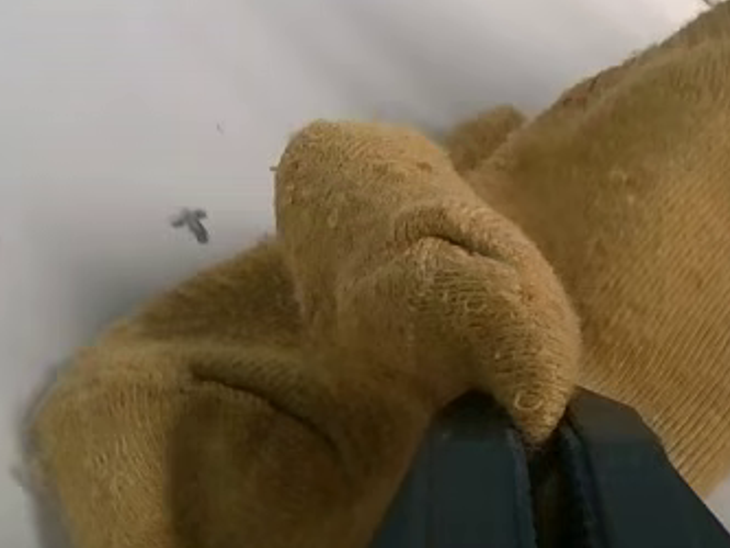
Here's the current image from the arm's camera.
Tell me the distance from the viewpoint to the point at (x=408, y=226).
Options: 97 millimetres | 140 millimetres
97 millimetres
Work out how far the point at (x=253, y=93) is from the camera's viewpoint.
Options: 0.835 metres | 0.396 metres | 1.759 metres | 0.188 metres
0.188 metres
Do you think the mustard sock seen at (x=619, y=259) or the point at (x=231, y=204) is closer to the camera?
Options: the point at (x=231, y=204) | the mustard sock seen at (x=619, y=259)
the mustard sock seen at (x=619, y=259)
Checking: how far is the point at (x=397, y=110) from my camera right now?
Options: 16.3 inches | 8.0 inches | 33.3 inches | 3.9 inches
8.0 inches
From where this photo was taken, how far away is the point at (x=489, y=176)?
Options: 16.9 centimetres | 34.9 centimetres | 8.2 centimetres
16.9 centimetres
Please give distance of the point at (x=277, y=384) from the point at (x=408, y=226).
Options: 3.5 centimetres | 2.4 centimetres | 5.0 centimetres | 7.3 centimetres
3.5 centimetres
